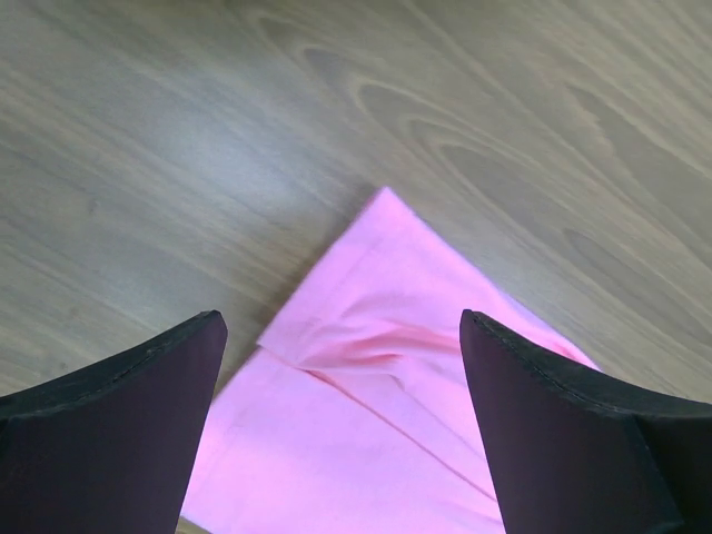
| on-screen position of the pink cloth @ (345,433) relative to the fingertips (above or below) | Below. |
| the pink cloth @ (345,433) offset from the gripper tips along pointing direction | 0.8cm. |
